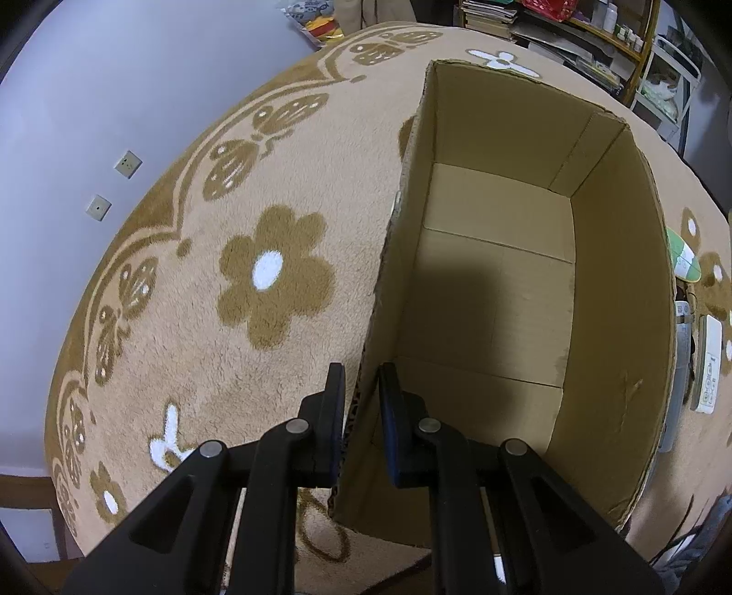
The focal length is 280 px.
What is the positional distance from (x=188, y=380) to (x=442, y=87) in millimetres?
306

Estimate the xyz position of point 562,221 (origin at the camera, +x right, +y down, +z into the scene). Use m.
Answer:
(0.172, -0.066, 0.191)

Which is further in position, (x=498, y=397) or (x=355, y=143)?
(x=355, y=143)

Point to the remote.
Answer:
(712, 362)

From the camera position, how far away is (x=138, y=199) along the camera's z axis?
2.674 ft

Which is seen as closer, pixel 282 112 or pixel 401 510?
pixel 401 510

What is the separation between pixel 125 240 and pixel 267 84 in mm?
332

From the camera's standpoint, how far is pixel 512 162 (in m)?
0.19

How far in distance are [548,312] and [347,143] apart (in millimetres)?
236

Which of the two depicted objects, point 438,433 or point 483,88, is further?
point 483,88

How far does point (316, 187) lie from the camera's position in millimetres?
240

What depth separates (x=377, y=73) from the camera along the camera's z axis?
0.28 m

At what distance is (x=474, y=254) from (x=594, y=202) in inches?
4.36

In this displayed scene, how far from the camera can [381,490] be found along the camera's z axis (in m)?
0.17

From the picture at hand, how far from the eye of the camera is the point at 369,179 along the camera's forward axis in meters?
0.23

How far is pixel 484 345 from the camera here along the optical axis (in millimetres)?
182

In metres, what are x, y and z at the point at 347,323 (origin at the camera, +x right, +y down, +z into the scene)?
(-0.011, 0.017, 0.202)

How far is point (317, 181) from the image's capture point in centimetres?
24.2
